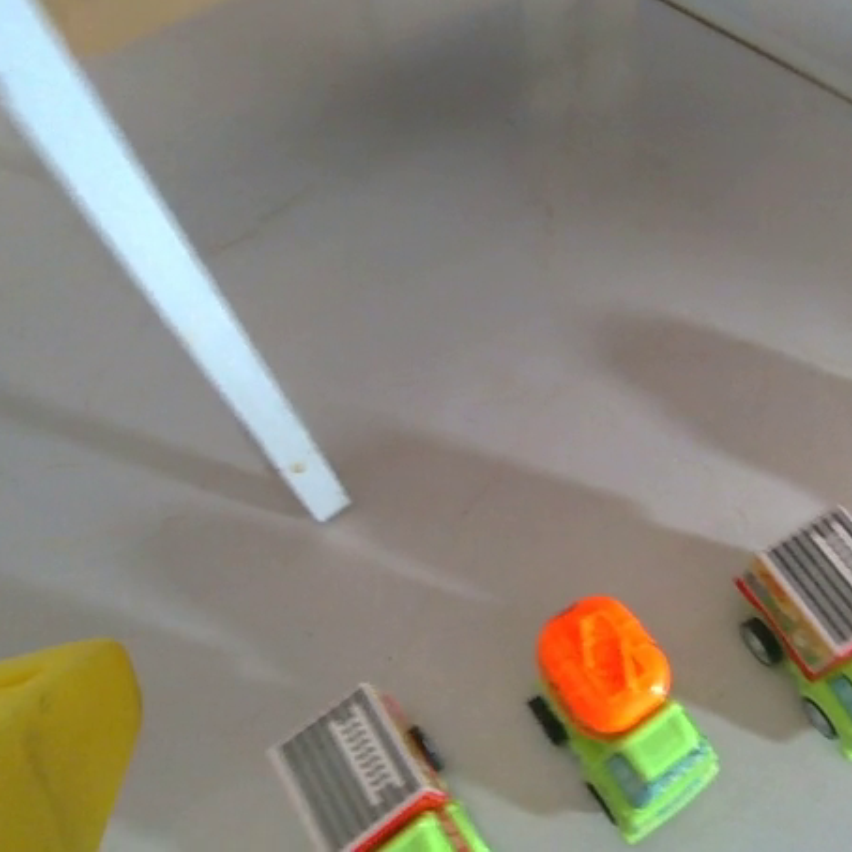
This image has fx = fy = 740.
Work out how long the orange-topped truck near column 605, row 706 is. 0.05 m
